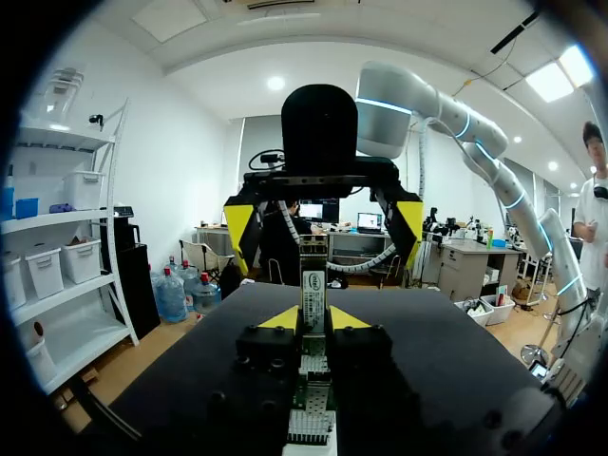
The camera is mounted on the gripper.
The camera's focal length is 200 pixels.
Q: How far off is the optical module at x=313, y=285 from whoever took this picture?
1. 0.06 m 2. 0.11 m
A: 2
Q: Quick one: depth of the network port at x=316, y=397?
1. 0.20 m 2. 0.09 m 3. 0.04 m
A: 2
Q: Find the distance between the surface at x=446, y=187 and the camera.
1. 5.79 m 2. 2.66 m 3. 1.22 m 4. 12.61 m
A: 2
